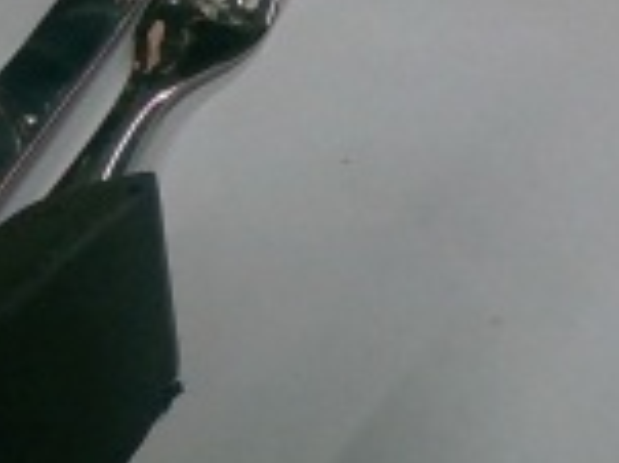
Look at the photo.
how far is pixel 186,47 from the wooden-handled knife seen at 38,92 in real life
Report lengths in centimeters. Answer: approx. 2.6 cm
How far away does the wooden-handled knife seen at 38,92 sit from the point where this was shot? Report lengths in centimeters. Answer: approx. 16.9 cm
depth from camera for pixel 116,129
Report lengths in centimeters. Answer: approx. 16.5 cm
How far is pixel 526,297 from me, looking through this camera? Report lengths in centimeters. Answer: approx. 14.3 cm
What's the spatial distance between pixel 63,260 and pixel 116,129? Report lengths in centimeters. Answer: approx. 9.1 cm
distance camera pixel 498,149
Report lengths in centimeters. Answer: approx. 16.0 cm
